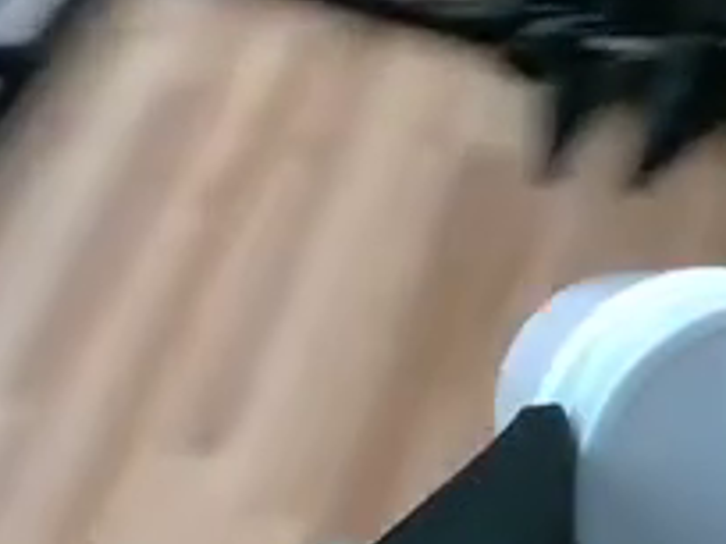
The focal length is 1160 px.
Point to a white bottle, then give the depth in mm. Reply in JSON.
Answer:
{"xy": [724, 478], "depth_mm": 93}

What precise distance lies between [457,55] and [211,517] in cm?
35.3

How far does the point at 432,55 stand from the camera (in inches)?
30.93

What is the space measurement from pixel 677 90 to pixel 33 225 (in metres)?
0.366

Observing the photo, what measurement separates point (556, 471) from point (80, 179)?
0.653 metres

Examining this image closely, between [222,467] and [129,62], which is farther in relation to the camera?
[129,62]

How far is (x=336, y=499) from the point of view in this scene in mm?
600

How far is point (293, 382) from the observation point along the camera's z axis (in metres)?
0.640

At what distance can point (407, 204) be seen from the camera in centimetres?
71.2

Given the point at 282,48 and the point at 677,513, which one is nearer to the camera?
the point at 677,513

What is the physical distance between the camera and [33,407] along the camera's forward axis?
634 mm

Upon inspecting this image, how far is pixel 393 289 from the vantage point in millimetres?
675

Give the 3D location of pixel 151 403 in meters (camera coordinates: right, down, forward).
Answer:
(-0.102, 0.067, 0.634)

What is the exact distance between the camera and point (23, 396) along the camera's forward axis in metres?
0.636

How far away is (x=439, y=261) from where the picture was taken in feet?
2.254

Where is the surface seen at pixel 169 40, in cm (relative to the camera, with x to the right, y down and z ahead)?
(-11.6, -14.6, 78.6)

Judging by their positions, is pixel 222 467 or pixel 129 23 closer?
pixel 222 467

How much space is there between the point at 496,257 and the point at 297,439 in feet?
0.526
